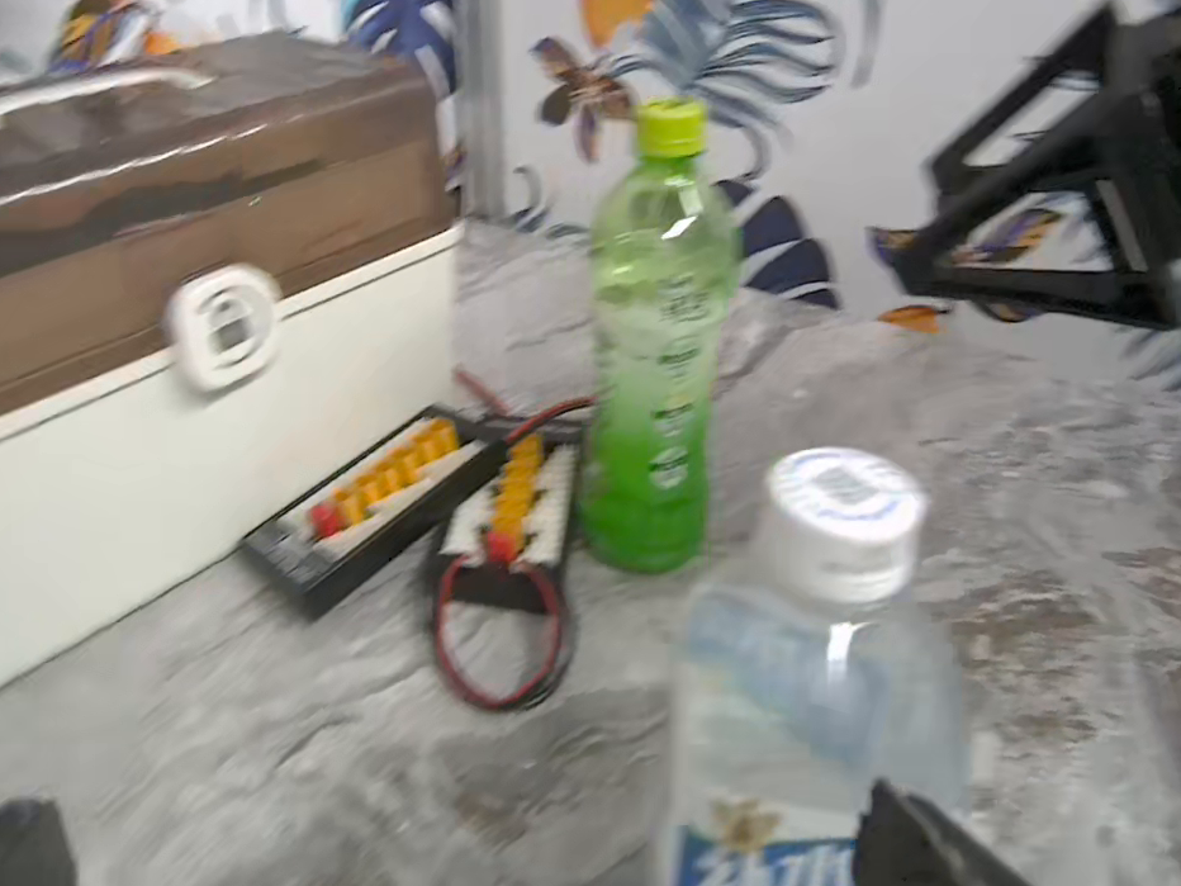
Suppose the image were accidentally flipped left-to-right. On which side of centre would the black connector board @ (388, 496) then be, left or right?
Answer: Right.
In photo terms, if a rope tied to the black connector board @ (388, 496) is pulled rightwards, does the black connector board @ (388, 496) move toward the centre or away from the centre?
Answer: Toward the centre.
